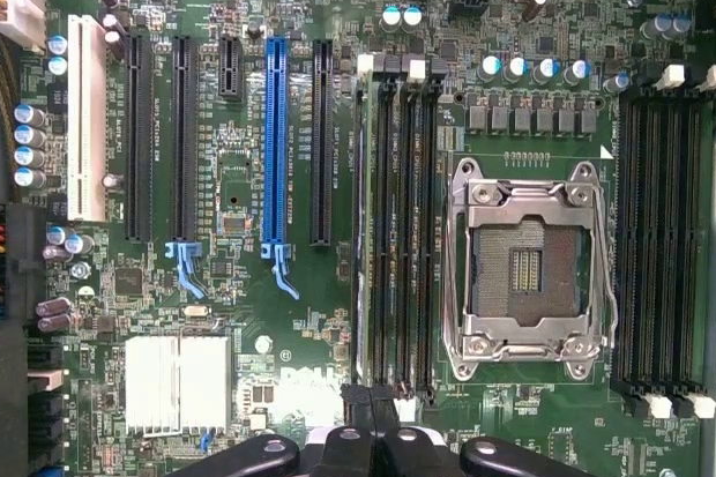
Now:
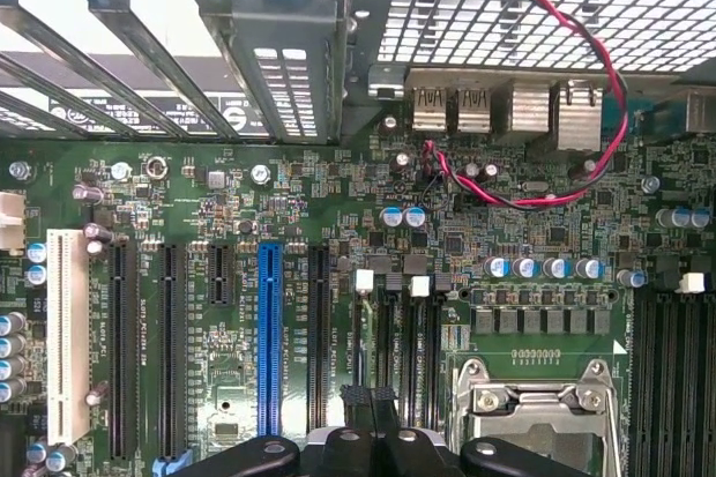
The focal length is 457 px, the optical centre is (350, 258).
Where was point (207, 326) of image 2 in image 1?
[217, 124]
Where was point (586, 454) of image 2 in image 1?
[575, 249]
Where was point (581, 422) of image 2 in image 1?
[570, 214]
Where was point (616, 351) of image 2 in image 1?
[603, 156]
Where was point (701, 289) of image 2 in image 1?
[682, 79]
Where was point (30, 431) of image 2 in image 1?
[50, 218]
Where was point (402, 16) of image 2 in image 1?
out of view
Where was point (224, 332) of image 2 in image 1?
[233, 129]
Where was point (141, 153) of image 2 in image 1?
out of view
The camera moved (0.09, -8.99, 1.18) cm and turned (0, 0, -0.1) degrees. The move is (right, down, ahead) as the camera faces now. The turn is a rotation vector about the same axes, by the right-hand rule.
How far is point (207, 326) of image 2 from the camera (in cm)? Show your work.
In image 1: (217, 124)
Lens distortion: small
Corrected for the turn = (217, 124) rotated by (0, 0, 0.1) degrees = (217, 124)
Shift in y = 124 - 326 = -202 px
Pixels from centre = 124 - 258 = -134 px
Depth = (focal length · move down - pixels from centre · move ahead) / shift = (457 · (-8.99) - (-134) · 1.18) / (-202) = (-4108.43 - (-158.12)) / (-202) = -3950.31 / (-202) = 19.6 cm
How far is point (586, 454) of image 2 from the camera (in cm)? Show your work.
In image 1: (575, 249)
Lens distortion: small
Corrected for the turn = (575, 249) rotated by (0, 0, 0.1) degrees = (575, 249)
Shift in y = 249 - 454 = -205 px
Pixels from centre = 249 - 258 = -9 px
Depth = (focal length · move down - pixels from centre · move ahead) / shift = (457 · (-8.99) - (-9) · 1.18) / (-205) = (-4108.43 - (-10.62)) / (-205) = -4097.81 / (-205) = 20.0 cm
